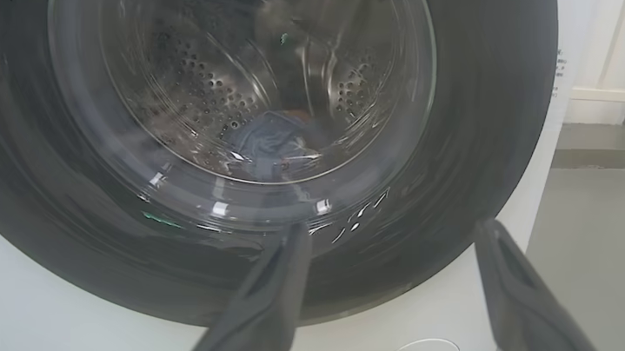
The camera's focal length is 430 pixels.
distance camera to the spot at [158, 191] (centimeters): 41.0
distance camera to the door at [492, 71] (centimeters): 31.5
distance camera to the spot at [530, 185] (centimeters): 40.9
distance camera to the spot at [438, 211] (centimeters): 37.2
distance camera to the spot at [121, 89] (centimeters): 40.7
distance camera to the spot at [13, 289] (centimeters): 43.8
